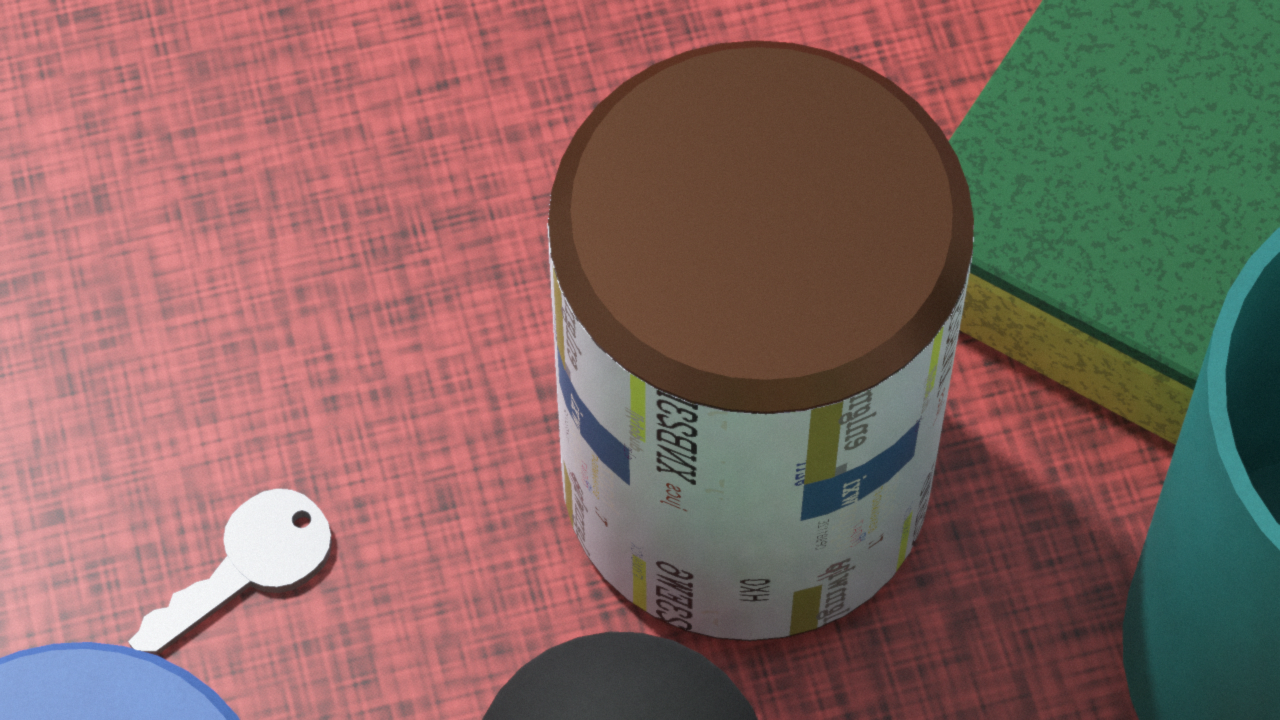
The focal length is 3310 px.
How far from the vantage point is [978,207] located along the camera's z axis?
2.169ft

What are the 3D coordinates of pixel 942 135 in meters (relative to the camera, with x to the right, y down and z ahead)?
(0.053, -0.039, 0.582)

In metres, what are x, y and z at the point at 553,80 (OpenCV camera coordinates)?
(-0.019, -0.060, 0.712)

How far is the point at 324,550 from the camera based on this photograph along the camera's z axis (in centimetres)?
65.8

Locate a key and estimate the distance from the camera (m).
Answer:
[247, 563], 0.657 m

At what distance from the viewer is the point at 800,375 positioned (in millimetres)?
556

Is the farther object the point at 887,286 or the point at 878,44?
the point at 878,44

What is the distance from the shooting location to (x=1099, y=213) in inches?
26.00

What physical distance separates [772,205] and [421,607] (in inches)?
5.19

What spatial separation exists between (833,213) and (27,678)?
0.158m

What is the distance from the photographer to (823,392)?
1.831 ft

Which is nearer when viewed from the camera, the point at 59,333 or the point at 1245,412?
the point at 1245,412

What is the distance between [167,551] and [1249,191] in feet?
0.749

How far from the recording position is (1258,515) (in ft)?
1.777

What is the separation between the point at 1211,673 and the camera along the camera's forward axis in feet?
1.947

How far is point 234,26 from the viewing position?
71.9 cm

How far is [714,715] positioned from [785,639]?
63 millimetres

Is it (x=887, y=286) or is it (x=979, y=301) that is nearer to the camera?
(x=887, y=286)
